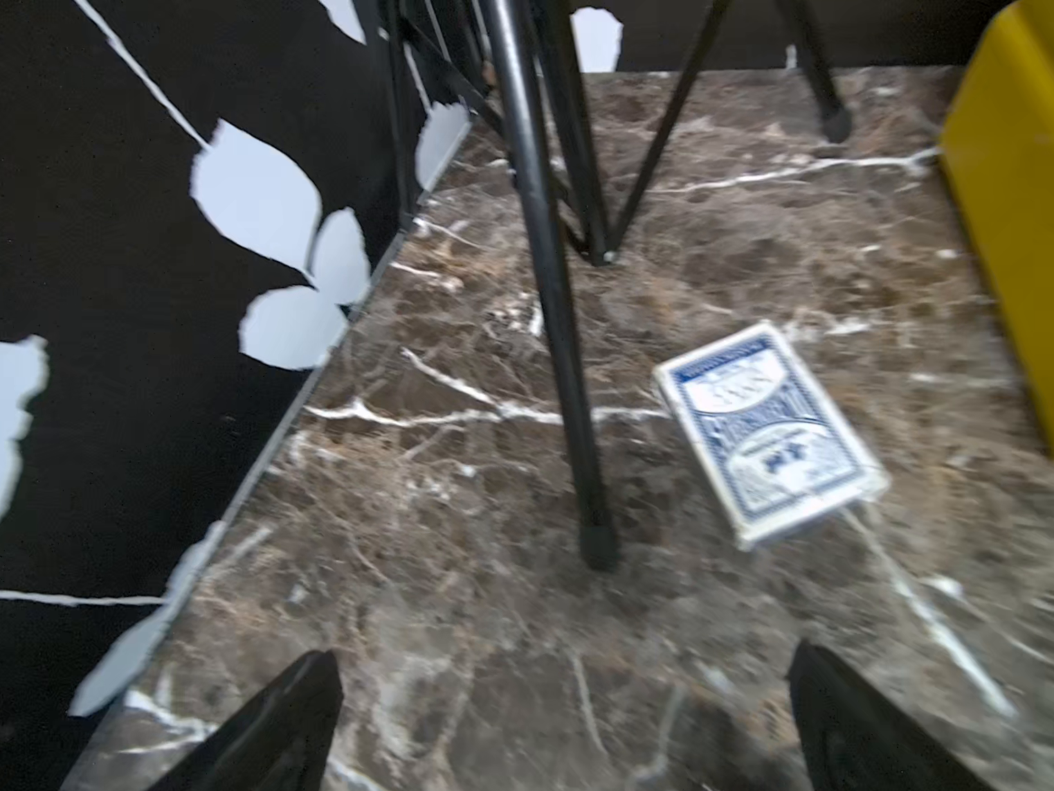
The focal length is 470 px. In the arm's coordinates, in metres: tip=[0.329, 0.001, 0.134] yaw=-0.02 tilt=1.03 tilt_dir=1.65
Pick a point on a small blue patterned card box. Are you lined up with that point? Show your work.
Small blue patterned card box: at (767, 438)
Going straight down, the gripper lands at: (606, 690)
Error right in the picture ≈ 0.082 m
Error up in the picture ≈ 0.092 m
Picture right, in the arm's axes = (cos(yaw), sin(yaw)) = (cos(-0.02), sin(-0.02)) = (1.000, -0.020)
Picture up, in the arm's axes = (-sin(yaw), cos(yaw)) = (0.020, 1.000)
Move = error right · picture right + error up · picture up = 0.082 · (1.000, -0.020) + 0.092 · (0.020, 1.000) = (0.084, 0.090) m
New position = tip + move = (0.329, 0.001) + (0.084, 0.090) = (0.413, 0.091) m
Distance to move = √(0.084² + 0.090²) = 0.123 m
Lined up (within 0.02 m)? 0.123 ≥ 0.02, so no
